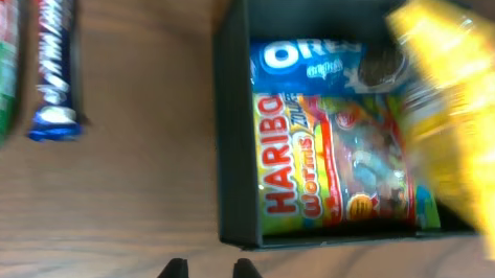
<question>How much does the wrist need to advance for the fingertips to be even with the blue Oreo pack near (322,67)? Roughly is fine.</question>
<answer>Approximately 21 centimeters.</answer>
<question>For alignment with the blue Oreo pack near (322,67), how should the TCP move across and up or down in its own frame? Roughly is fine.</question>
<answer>It needs 9 centimeters to the right and 2 centimeters up.</answer>
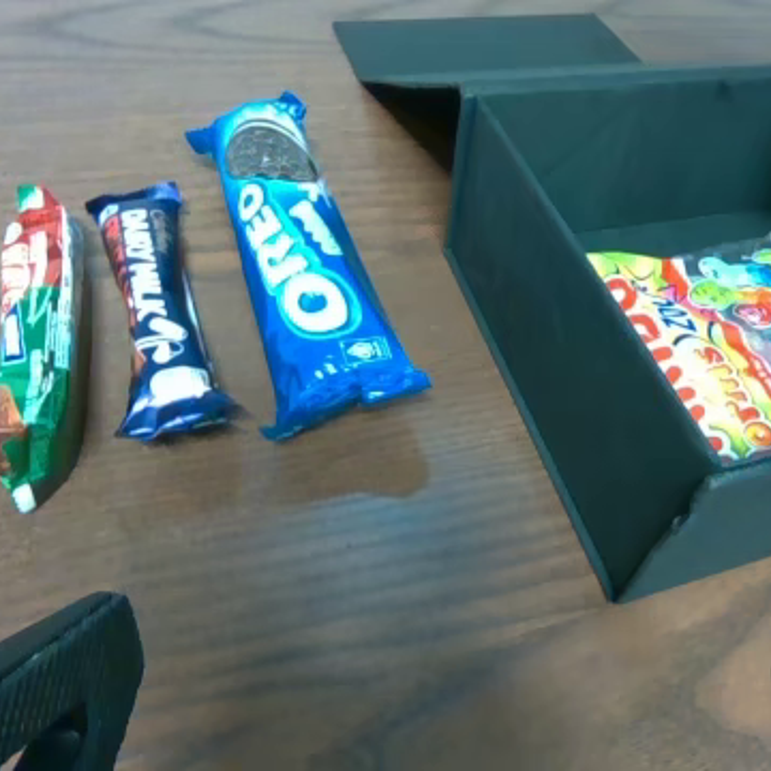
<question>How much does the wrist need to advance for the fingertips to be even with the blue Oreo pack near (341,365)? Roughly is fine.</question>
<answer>Approximately 15 centimeters.</answer>
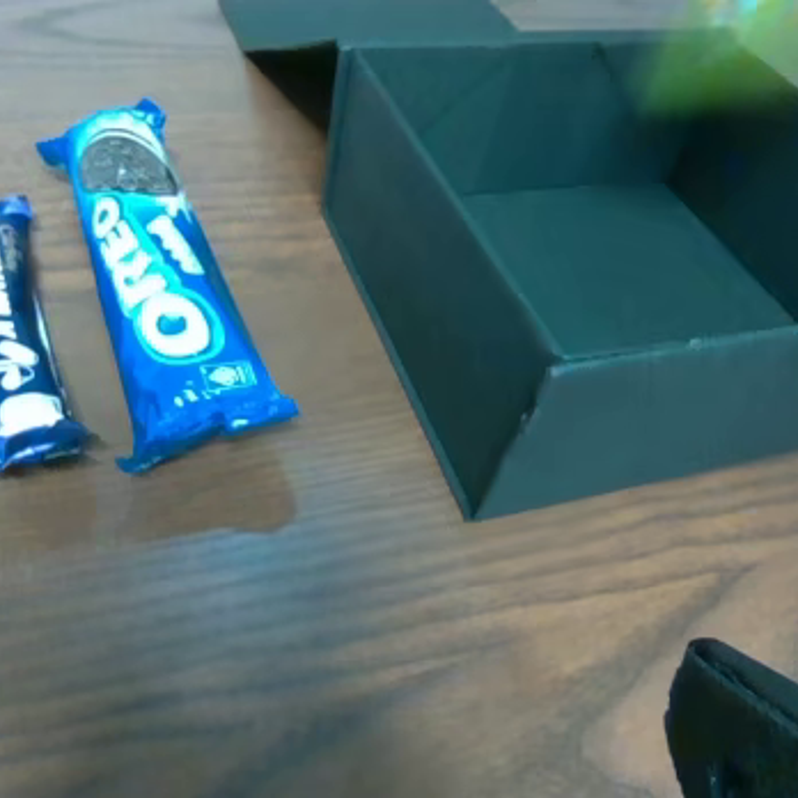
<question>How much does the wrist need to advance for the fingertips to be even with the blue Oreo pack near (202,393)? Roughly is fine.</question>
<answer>Approximately 15 centimeters.</answer>
